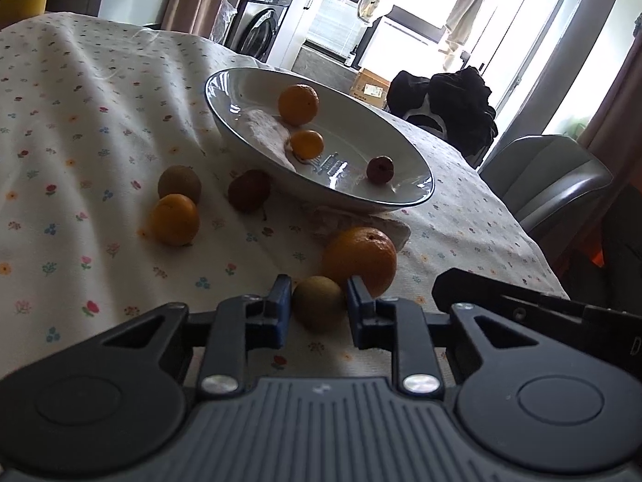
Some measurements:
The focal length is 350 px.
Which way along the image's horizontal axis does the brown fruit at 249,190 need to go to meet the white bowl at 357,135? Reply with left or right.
right
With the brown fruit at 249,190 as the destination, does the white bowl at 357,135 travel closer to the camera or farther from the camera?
closer
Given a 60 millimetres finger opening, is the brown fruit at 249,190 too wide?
No
